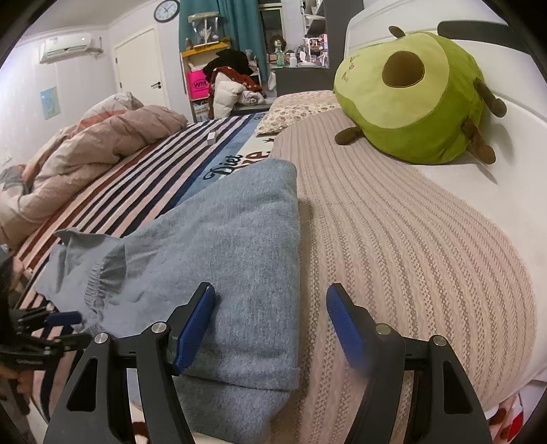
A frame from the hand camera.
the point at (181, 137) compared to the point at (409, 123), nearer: the point at (409, 123)
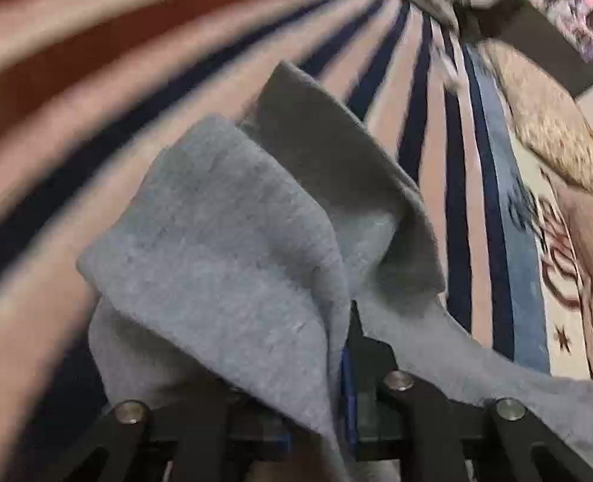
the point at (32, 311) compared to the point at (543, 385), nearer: the point at (32, 311)
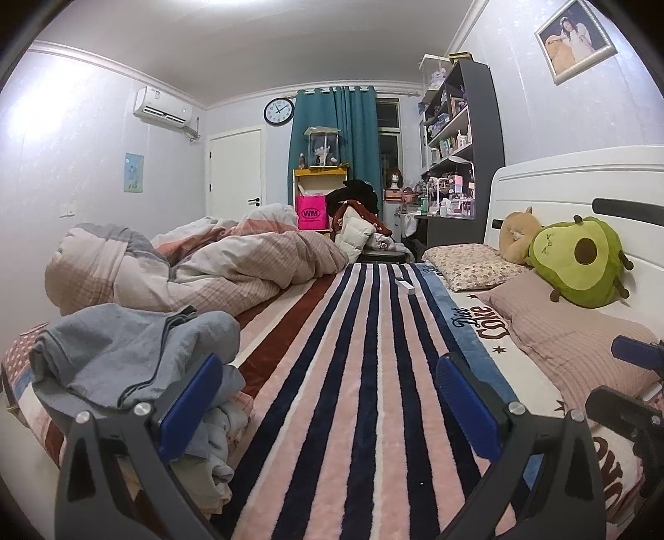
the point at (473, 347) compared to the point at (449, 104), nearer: the point at (473, 347)
